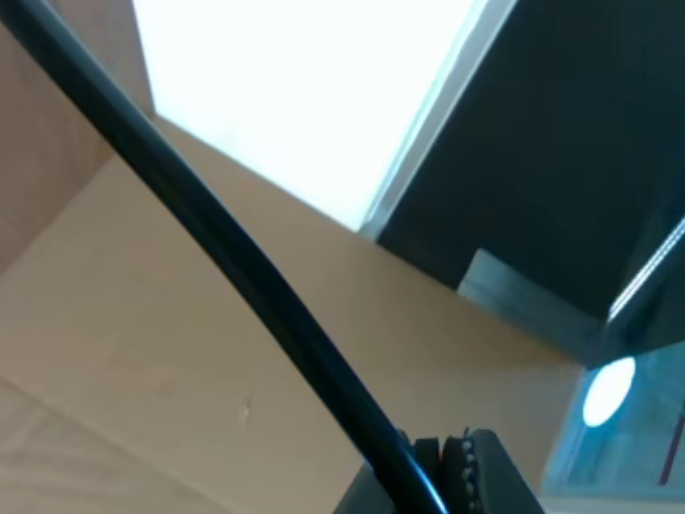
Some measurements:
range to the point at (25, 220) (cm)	85.2
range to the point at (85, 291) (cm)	87.6
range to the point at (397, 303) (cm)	91.9
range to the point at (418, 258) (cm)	96.2
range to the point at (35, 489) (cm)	79.6
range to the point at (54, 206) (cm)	89.4
